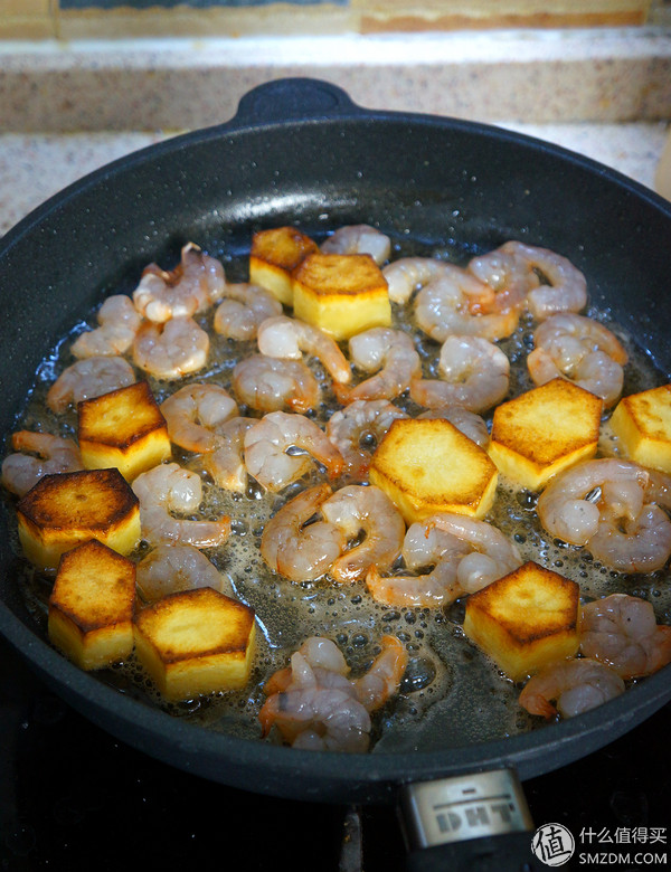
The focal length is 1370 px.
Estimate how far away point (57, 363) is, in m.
0.572
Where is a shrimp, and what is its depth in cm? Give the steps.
Position in the image: (450, 562)
Edges: (368, 589), (508, 540)
Apparent size = √((508 − 368)² + (589 − 540)²) = 148 px
Real size ≈ 5.3 cm
Distance = focal length × real size / apparent size = 1370 × 5.3 / 148 = 49.1 cm
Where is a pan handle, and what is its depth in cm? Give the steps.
Position in the image: (291, 102)
Edges: (238, 107), (348, 95)
Apparent size = √((348 − 238)² + (107 − 95)²) = 111 px
Real size ≈ 5.0 cm
Distance = focal length × real size / apparent size = 1370 × 5.0 / 111 = 61.7 cm
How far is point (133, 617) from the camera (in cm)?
46.0
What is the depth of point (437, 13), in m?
0.707
